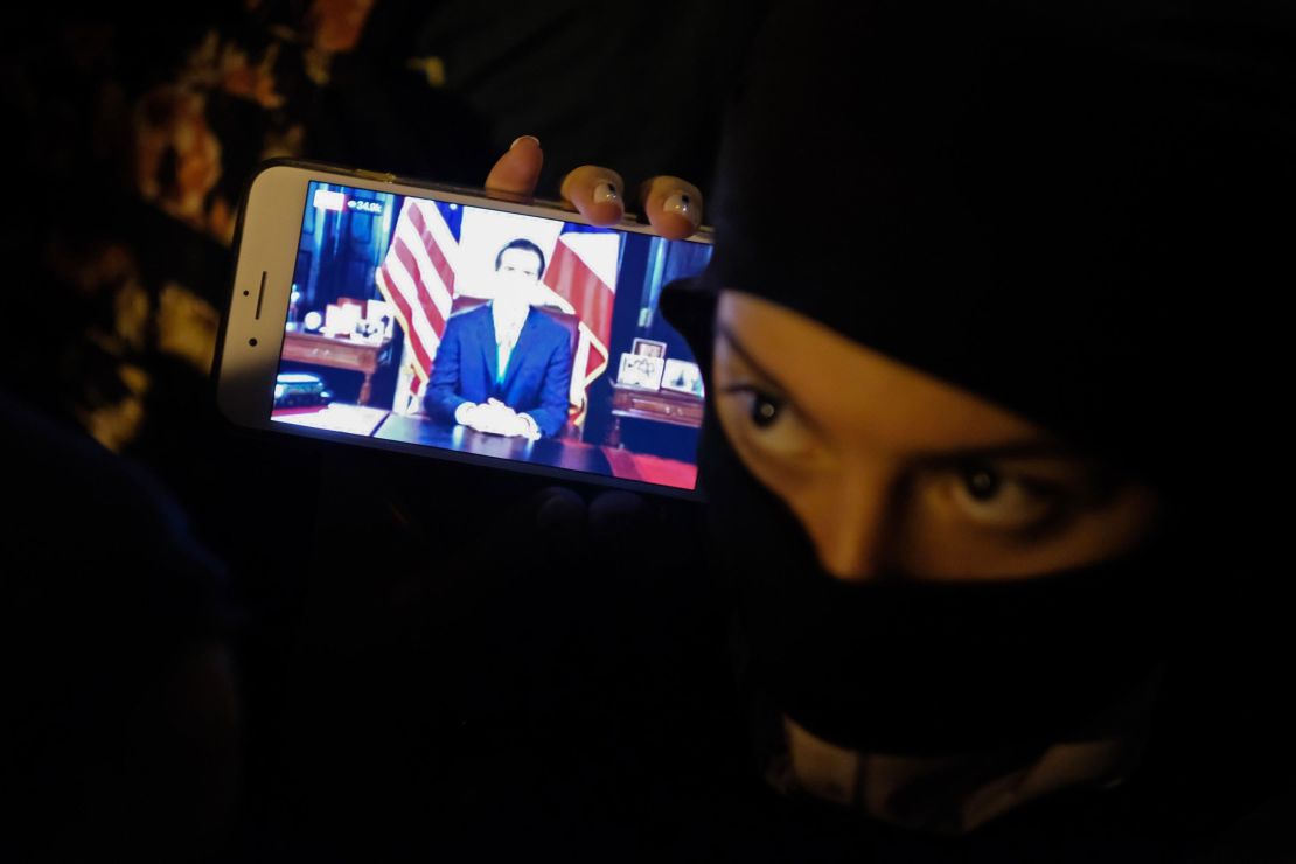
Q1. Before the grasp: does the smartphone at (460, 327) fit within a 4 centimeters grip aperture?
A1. No

